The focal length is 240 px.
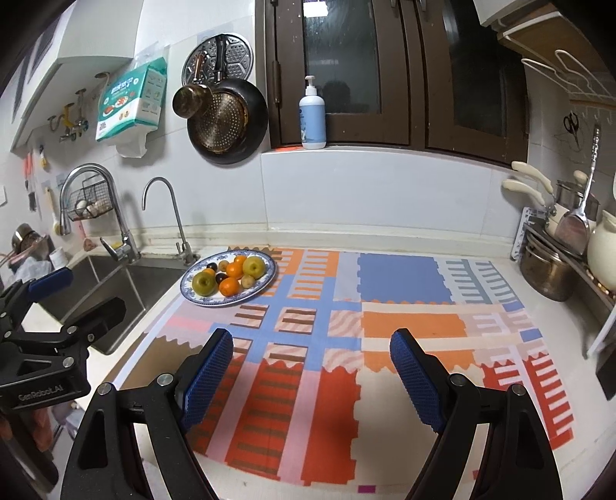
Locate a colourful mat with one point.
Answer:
[385,308]

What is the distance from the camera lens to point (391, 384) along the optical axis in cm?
26.8

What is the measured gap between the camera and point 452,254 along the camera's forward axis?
549mm

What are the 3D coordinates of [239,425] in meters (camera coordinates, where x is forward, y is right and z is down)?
(0.225, -0.085, 0.191)

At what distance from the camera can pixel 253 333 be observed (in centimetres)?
36.1

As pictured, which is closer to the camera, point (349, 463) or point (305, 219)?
point (349, 463)

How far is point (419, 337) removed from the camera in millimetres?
331

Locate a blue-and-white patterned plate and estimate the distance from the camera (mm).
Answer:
(270,275), 480 mm

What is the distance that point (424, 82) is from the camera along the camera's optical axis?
0.414 meters

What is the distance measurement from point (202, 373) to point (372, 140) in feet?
1.981

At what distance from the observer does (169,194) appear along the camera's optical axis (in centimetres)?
61.3

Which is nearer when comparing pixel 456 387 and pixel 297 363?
pixel 456 387

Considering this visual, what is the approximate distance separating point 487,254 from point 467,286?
19.4 centimetres

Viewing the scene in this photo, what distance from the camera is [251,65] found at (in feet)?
1.321

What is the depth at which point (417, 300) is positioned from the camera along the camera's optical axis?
40.8cm

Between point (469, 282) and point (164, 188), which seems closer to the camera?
point (469, 282)

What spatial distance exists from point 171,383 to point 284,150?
1.843 ft

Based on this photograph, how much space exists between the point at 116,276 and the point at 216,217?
15.54 inches

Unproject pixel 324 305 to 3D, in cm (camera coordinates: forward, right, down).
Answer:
(41.7, 2.3, 7.2)
